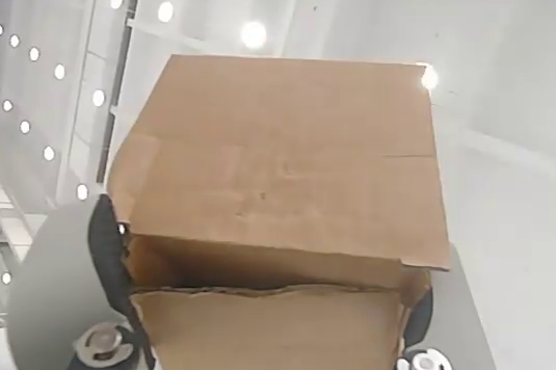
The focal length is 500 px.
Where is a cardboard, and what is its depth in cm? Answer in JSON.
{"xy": [275, 193], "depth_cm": 11.5}
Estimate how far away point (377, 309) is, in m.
0.113
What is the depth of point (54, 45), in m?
8.513
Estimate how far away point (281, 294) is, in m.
0.113
